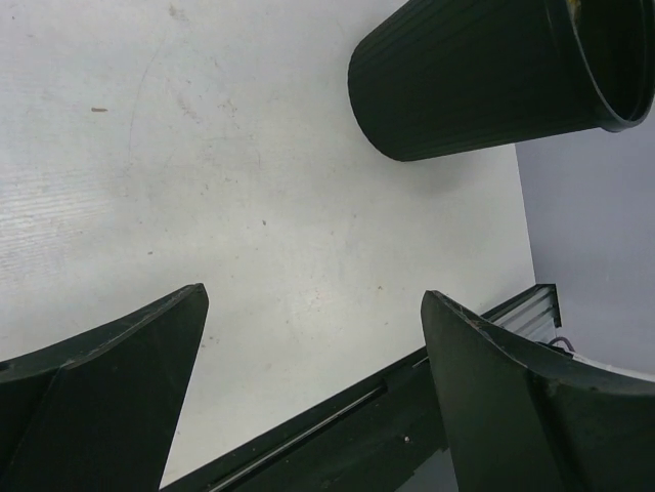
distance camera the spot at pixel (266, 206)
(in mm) 439 mm
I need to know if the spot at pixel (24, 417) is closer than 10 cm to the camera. Yes
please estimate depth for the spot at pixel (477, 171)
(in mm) 683 mm
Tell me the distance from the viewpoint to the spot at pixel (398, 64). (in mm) 441 mm
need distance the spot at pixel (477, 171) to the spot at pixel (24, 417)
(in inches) 28.0 in
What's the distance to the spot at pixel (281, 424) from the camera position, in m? 0.442 m
